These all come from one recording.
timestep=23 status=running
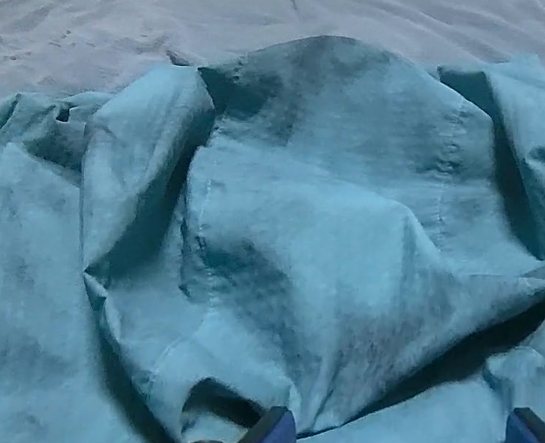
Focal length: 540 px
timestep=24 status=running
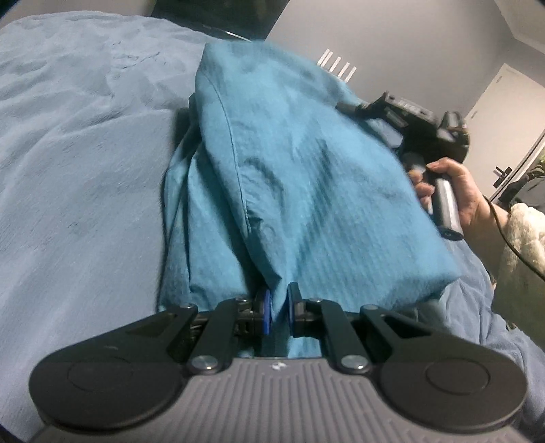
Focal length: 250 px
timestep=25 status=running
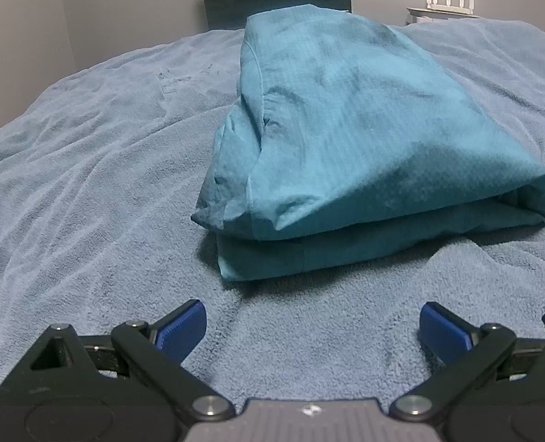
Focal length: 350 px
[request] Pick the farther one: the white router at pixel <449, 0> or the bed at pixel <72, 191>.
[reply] The white router.
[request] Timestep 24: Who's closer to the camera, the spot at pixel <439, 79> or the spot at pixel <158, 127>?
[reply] The spot at pixel <158, 127>.
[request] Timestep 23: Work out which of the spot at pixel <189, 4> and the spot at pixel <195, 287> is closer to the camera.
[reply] The spot at pixel <195, 287>.
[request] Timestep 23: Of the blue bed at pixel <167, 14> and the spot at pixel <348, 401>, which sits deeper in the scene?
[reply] The blue bed at pixel <167, 14>.
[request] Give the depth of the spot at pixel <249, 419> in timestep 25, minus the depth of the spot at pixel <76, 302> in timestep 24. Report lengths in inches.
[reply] -2.3 inches.
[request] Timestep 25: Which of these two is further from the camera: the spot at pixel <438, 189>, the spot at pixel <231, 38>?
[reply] The spot at pixel <231, 38>.
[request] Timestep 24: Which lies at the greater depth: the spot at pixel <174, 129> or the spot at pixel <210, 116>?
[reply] The spot at pixel <174, 129>.
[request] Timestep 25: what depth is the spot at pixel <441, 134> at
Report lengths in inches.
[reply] 8.6 inches.
